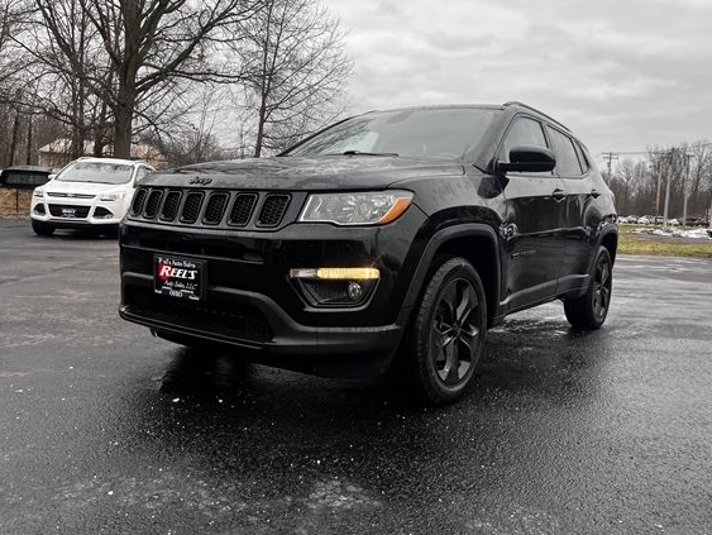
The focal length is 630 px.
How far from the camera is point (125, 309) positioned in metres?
3.74

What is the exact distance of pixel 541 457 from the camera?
116 inches

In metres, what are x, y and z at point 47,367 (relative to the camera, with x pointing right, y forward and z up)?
(-1.97, 4.08, -0.64)

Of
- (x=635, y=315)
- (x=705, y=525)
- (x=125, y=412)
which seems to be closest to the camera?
(x=705, y=525)

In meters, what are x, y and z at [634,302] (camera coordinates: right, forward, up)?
(3.51, 7.93, -0.45)

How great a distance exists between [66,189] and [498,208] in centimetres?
1168

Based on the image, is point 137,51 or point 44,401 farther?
point 137,51

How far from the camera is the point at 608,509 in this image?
2.46 meters

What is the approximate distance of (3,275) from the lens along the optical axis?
803 centimetres

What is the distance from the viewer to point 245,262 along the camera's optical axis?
10.1ft

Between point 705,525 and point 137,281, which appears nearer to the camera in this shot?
point 705,525

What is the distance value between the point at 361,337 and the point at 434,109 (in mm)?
2406

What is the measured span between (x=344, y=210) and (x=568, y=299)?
3.36 m

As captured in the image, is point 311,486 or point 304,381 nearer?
point 311,486

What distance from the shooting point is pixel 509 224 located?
13.0ft

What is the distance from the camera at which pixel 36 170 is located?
2399cm

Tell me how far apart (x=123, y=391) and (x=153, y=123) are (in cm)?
2332

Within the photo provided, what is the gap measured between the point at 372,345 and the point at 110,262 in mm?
7806

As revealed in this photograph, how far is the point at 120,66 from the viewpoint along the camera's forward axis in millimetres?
23691

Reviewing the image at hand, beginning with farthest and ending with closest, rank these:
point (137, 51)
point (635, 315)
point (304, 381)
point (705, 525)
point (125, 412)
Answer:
point (137, 51)
point (635, 315)
point (304, 381)
point (125, 412)
point (705, 525)

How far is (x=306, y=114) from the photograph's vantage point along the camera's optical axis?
2886 cm

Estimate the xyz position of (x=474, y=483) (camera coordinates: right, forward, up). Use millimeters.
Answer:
(498, 2655, -904)

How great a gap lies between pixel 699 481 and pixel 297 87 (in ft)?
87.9
